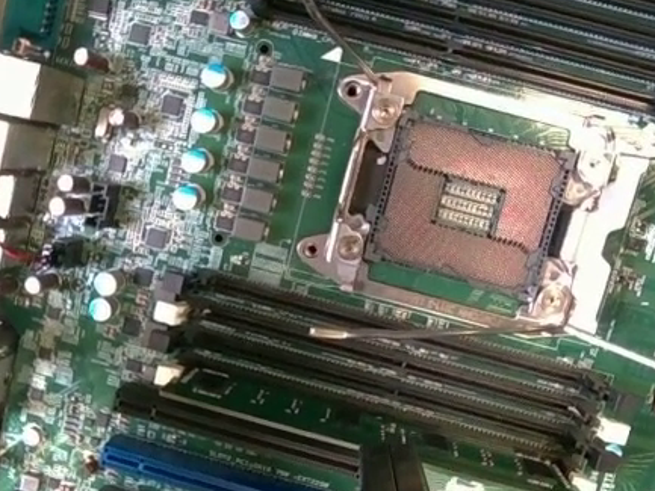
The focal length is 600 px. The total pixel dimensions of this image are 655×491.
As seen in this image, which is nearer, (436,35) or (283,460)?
(436,35)

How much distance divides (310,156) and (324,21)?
4.5 centimetres

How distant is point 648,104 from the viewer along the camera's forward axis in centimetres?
19.0

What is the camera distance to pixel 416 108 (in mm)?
198

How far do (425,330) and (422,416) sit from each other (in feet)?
0.099

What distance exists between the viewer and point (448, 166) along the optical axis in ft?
0.653

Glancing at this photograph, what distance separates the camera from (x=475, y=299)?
204 mm

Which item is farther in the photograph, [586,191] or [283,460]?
[283,460]

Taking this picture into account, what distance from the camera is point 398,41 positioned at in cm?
19.3

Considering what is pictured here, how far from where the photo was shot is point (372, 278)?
205 mm

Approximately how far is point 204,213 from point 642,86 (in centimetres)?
15.3

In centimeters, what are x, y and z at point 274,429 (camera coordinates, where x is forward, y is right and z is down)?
(20.6, -1.8, 6.3)

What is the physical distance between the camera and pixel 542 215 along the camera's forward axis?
0.198 meters

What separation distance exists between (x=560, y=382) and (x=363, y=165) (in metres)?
0.100

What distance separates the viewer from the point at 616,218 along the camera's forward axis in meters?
0.187

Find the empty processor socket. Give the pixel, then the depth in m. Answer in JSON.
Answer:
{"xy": [468, 203], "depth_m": 0.201}

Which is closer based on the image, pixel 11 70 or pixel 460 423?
pixel 11 70

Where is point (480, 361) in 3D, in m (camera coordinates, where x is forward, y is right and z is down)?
(0.206, 0.053, 0.040)
